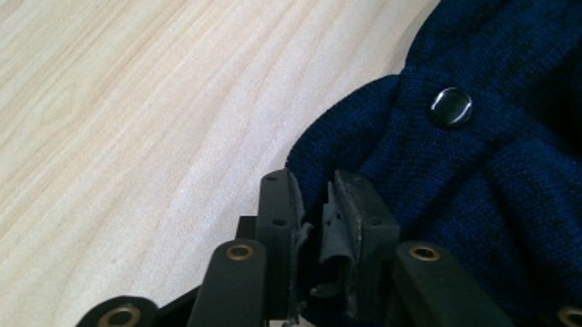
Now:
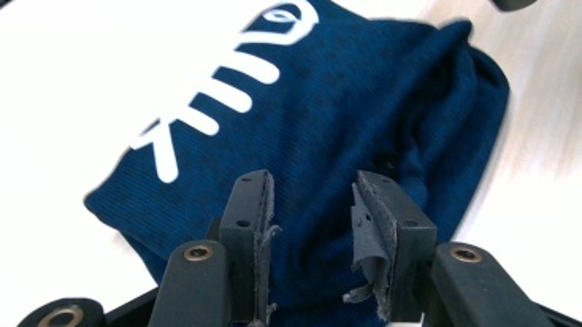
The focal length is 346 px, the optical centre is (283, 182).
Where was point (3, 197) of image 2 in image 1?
[58, 289]
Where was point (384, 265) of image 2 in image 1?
on the gripper
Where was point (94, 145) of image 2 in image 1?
[218, 199]
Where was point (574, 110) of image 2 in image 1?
out of view
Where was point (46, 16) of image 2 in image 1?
out of view
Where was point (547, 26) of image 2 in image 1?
out of view
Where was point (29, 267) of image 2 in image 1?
out of view
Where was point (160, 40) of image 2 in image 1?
out of view
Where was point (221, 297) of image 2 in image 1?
on the gripper
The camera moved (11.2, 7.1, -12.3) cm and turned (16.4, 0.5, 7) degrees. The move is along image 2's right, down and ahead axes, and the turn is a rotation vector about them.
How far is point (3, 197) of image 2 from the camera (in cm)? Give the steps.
In image 1: (58, 289)
Lens distortion: small
With the camera's turn undone = (58, 289) rotated by (-16.4, -0.5, -7) degrees = (41, 446)
Parallax in y = 446 - 197 = 249 px
Pixels from centre = 446 - 182 = 264 px
Depth = (focal length * move down - pixels from centre * move ahead) / parallax = (346 * 7.1 - 264 * (-12.3)) / 249 = (2456.6 - (-3247.2)) / 249 = 5703.8 / 249 = 22.9 cm
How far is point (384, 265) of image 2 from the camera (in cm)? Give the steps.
In image 1: it moves with the camera, so can't triangulate
Estimated depth ≈ 8.2 cm
